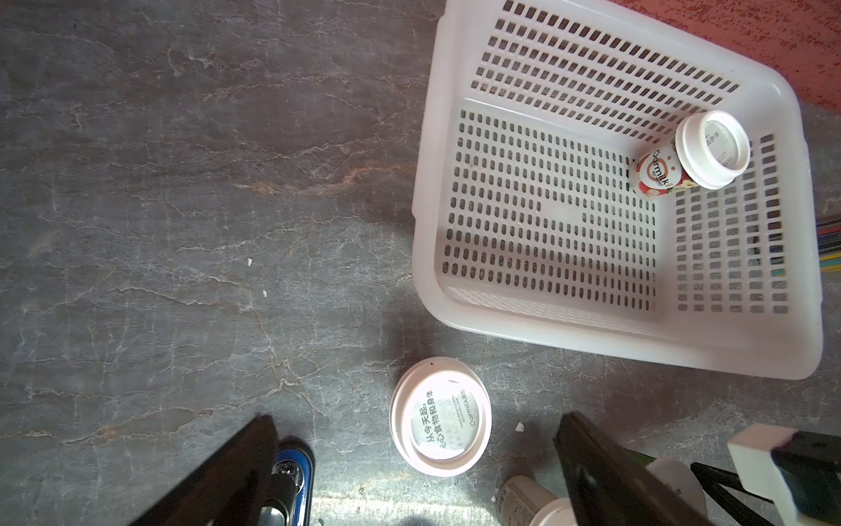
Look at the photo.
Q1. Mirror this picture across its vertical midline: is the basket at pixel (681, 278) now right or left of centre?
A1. Left

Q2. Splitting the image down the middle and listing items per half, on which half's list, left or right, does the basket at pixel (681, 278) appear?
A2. Right

